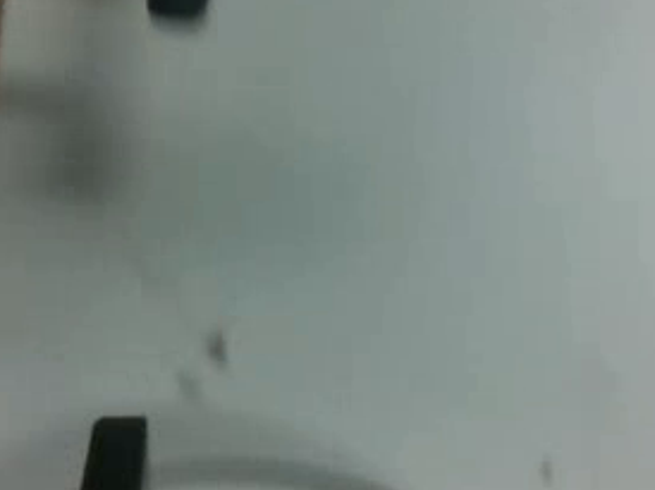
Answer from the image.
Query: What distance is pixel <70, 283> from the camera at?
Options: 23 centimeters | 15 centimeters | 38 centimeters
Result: 38 centimeters
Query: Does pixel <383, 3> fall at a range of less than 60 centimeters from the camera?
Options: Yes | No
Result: Yes
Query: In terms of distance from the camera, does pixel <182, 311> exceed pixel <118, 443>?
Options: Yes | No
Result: Yes
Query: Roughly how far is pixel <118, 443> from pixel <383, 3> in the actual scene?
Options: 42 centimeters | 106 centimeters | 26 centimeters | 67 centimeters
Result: 26 centimeters
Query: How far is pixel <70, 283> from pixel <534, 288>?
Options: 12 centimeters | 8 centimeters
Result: 12 centimeters
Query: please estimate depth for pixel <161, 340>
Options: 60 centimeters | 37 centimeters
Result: 37 centimeters
